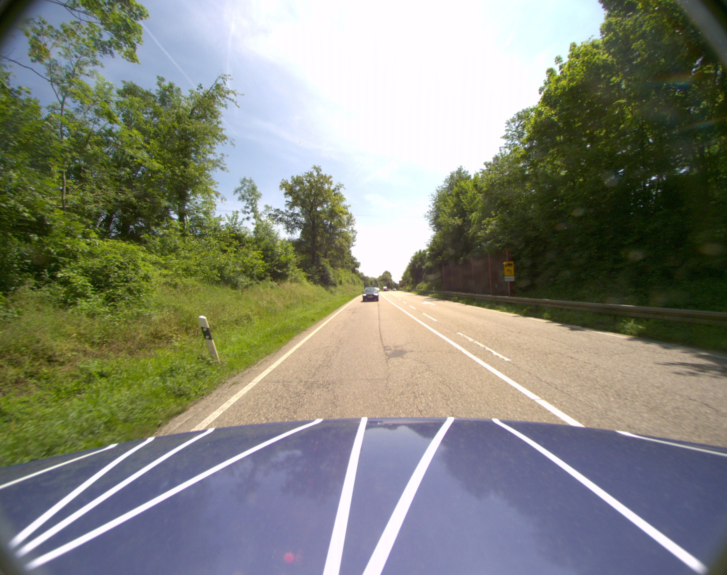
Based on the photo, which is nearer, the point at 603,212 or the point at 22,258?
the point at 22,258

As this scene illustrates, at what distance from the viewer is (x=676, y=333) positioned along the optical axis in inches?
278

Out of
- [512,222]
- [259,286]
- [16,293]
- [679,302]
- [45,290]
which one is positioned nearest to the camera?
[16,293]

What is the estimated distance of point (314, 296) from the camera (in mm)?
24453

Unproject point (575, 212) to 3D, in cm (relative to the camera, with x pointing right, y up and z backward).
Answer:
(1045, 387, -1266)

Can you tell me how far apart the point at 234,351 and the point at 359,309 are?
12.6 metres

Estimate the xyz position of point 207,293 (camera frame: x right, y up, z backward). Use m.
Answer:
(-7.19, -0.14, -11.65)

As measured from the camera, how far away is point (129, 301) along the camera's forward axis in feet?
23.2

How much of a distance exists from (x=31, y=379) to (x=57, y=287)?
2829 millimetres

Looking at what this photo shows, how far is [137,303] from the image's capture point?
6.99 m

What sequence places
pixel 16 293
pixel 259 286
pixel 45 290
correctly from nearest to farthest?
pixel 16 293 → pixel 45 290 → pixel 259 286

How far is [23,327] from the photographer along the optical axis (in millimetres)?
4945

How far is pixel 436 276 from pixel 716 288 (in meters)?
50.8

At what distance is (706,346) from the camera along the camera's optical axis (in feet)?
18.7

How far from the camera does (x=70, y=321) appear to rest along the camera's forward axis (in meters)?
5.38

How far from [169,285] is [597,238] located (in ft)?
62.6

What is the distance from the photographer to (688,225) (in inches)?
395

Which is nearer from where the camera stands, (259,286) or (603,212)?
(603,212)

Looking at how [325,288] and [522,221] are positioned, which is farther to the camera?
[325,288]

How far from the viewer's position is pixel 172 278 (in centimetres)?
1014

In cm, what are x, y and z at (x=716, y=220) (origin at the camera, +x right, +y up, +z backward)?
(1168, 230, -848)

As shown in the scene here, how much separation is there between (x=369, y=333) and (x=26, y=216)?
9.32 meters

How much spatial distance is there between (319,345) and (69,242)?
604cm
